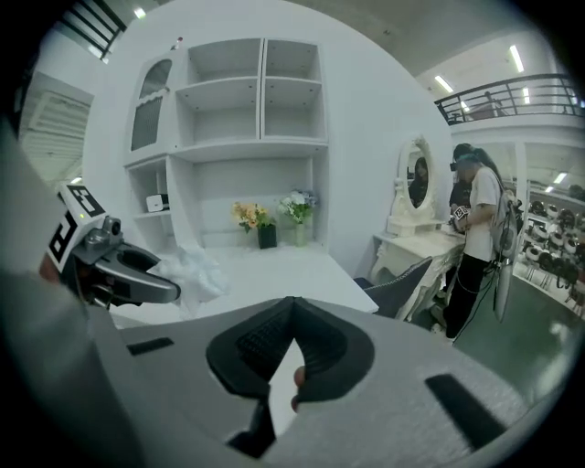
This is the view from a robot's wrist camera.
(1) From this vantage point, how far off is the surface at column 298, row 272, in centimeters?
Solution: 52.2 cm, roughly.
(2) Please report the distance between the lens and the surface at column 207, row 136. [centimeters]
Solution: The surface at column 207, row 136 sits about 62.0 cm away.
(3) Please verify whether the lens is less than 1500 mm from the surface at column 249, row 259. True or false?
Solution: true
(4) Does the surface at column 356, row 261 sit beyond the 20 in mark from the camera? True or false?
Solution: true
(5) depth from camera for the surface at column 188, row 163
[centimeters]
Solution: About 58.8 cm.
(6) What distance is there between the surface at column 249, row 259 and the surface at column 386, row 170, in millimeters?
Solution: roughly 1105 mm
